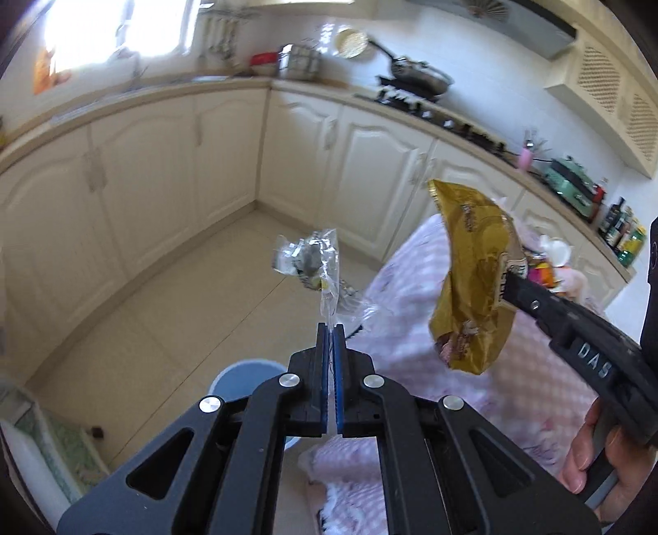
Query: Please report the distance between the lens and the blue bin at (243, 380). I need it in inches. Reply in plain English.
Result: I'd estimate 24.3 in.
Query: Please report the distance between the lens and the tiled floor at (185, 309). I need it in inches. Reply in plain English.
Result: I'd estimate 36.2 in.
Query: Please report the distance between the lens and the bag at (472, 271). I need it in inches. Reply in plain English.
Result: I'd estimate 5.5 in.
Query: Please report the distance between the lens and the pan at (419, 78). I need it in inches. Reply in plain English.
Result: I'd estimate 33.9 in.
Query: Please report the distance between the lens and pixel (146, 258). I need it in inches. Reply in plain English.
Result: I'd estimate 34.8 in.
